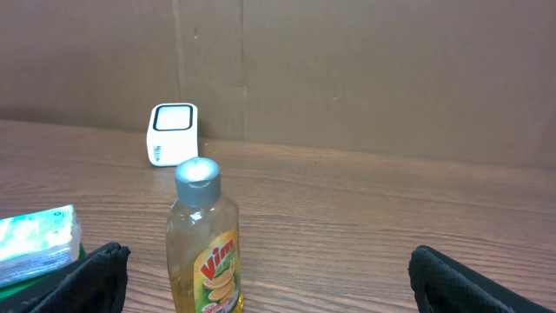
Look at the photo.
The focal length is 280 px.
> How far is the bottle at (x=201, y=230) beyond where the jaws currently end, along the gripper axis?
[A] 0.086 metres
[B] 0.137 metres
[A] 0.086 metres
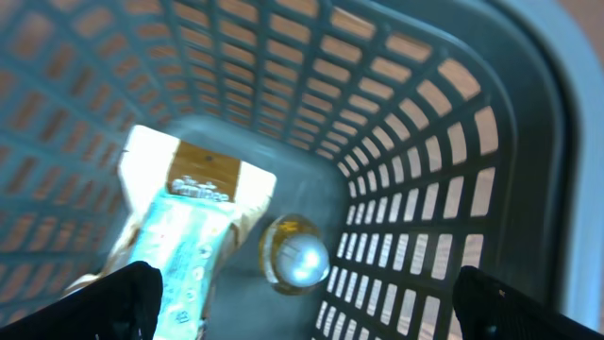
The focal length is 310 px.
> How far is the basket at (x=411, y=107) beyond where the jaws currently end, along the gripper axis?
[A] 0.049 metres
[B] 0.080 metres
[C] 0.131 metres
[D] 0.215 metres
[C] 0.131 metres
